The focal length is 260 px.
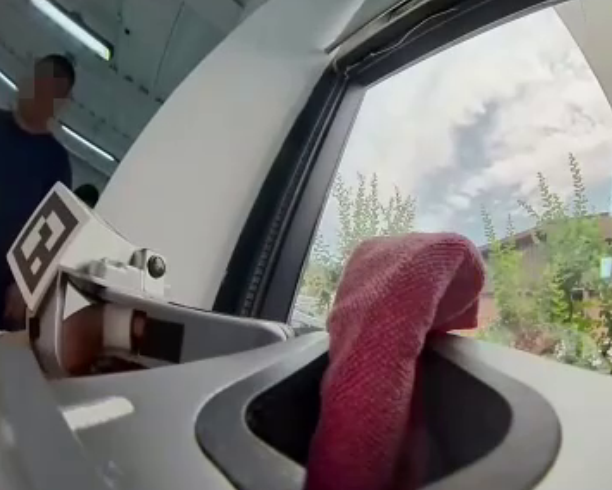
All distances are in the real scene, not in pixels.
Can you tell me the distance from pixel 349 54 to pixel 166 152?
1.655 ft

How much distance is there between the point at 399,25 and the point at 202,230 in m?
0.597

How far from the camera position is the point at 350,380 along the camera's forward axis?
0.237 feet

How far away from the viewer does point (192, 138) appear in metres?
0.456

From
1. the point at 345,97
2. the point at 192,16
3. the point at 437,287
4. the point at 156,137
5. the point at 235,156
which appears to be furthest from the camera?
the point at 192,16

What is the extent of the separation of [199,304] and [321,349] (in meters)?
0.418

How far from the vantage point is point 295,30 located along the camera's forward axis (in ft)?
1.907

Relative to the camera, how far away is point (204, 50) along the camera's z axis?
6.318ft

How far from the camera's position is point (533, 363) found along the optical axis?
0.170ft

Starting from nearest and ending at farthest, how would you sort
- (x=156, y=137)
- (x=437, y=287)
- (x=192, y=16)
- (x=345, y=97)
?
(x=437, y=287) < (x=156, y=137) < (x=345, y=97) < (x=192, y=16)

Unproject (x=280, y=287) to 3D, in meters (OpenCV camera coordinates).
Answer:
(-0.048, 0.077, 0.499)

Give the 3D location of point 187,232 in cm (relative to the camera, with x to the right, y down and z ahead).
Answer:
(-20.2, -1.8, 45.5)

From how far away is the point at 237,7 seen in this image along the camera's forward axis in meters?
1.428

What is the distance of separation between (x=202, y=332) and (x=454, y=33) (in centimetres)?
67.5

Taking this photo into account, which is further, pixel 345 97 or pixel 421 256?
pixel 345 97

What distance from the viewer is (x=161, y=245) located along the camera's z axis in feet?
1.407

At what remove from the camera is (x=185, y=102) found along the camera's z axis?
0.444 m

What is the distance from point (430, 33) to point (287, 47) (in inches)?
14.02

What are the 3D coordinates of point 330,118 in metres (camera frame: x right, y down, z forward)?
(0.046, -0.302, 0.585)

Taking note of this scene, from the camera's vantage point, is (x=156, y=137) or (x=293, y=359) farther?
(x=156, y=137)

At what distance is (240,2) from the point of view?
4.680ft

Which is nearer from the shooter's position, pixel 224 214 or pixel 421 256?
pixel 421 256

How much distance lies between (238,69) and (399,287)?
0.599m
